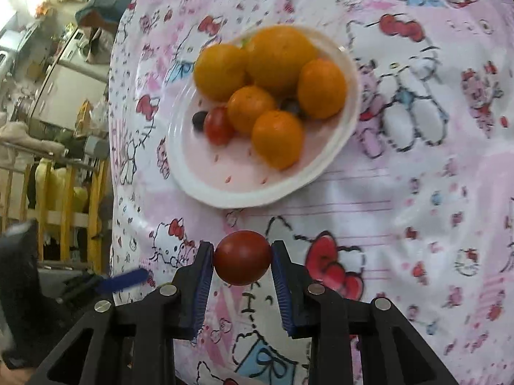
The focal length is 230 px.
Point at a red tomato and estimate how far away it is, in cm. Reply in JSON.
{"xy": [242, 256], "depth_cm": 11.4}
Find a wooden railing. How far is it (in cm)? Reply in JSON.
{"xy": [66, 212], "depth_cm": 120.5}
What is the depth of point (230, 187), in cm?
18.9
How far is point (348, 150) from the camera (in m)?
0.15
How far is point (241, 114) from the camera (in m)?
0.18
